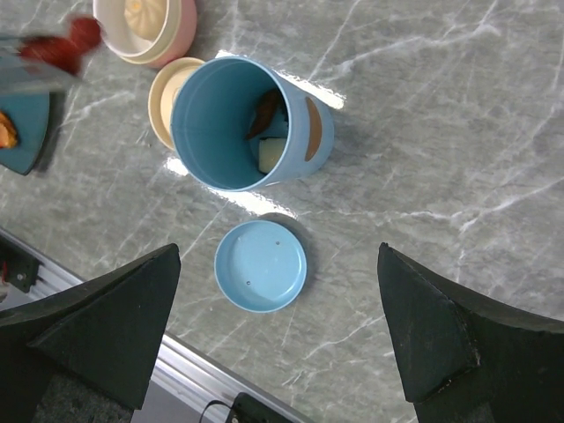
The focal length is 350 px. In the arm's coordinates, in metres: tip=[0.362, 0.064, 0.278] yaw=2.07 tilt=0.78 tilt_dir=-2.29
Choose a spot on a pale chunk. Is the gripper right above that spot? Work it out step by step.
Pale chunk: pixel (271, 154)
Where the gripper would land: (360, 192)
Error right in the image: about -0.097 m
Error up in the image: about 0.043 m
Image right, in the arm's axes = (cos(yaw), sin(yaw)) = (cos(2.07), sin(2.07)) = (-0.479, 0.878)
Image up, in the arm's axes = (-sin(yaw), cos(yaw)) = (-0.878, -0.479)
Move = error right * image right + error up * image up = -0.097 * (-0.479, 0.878) + 0.043 * (-0.878, -0.479) = (0.009, -0.106) m
New position = tip + move = (0.362, 0.064) + (0.009, -0.106) = (0.371, -0.042) m
Distance to move = sqrt(0.009^2 + (-0.106)^2) = 0.106 m
Lined up (within 0.02 m)? 0.106 >= 0.02, so no
